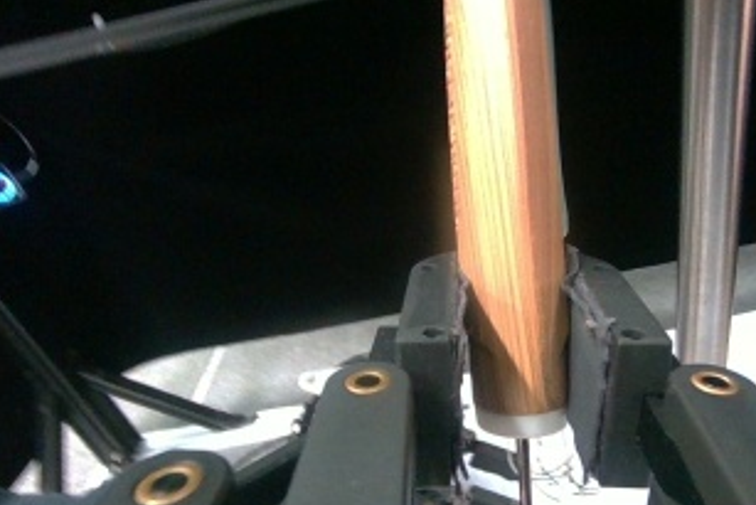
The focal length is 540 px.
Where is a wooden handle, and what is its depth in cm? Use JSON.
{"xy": [496, 11], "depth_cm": 9.1}
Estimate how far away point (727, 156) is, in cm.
15.3
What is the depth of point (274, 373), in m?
1.622
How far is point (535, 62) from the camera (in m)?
0.093
